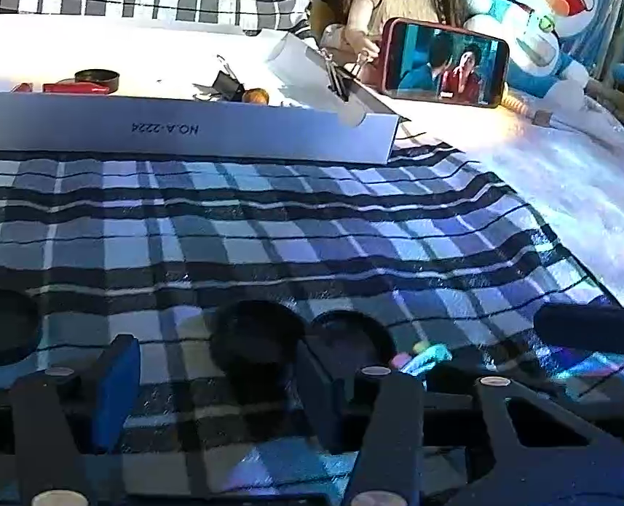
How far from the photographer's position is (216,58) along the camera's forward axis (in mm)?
467

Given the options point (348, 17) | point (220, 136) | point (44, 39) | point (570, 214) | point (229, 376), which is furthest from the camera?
point (348, 17)

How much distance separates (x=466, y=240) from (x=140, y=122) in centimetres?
19.1

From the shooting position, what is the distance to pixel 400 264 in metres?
0.257

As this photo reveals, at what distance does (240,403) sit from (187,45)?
38.8 centimetres

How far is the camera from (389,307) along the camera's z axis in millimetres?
225

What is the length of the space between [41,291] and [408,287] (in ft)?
0.504

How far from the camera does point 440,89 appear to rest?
1.748 ft

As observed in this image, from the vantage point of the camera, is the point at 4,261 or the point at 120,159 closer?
the point at 4,261

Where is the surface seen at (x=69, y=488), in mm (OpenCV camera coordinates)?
(-30, 31, 60)

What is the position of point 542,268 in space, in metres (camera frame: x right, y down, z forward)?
(0.126, 0.010, 0.278)

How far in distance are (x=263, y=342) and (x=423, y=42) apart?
41.6 centimetres

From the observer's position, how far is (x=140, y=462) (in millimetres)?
141

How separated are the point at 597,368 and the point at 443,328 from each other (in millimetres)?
78

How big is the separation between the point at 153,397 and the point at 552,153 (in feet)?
1.450

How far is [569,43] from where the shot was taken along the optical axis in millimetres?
642

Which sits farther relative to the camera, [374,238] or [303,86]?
[303,86]

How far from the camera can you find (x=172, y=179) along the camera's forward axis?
27.1 centimetres

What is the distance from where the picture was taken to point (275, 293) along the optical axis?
215mm

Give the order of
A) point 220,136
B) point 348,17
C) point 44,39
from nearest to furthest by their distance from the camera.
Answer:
point 220,136 < point 44,39 < point 348,17

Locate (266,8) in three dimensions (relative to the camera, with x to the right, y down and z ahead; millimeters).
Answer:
(-42, -252, 521)

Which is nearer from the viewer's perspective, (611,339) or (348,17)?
(611,339)

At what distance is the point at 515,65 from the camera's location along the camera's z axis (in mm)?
614
